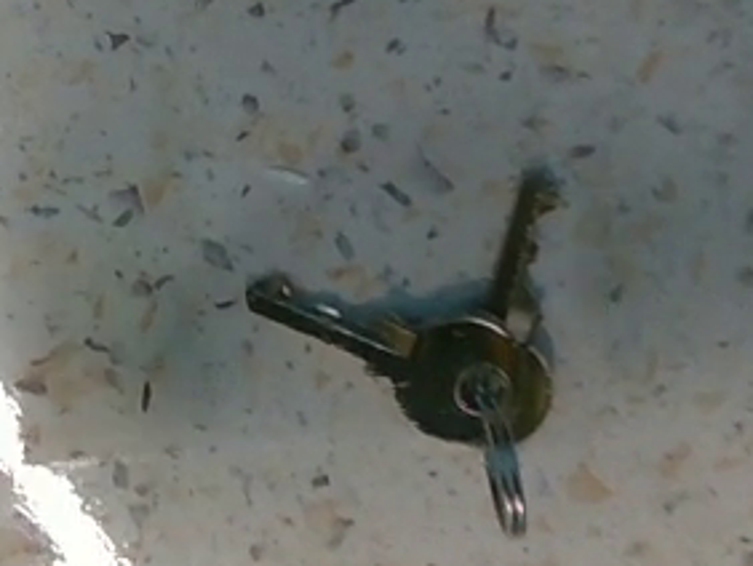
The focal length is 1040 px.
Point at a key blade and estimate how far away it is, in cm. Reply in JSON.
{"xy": [380, 343], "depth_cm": 10.9}
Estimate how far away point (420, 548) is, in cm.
11.8
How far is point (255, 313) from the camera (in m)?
0.108
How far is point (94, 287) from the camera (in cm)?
10.6
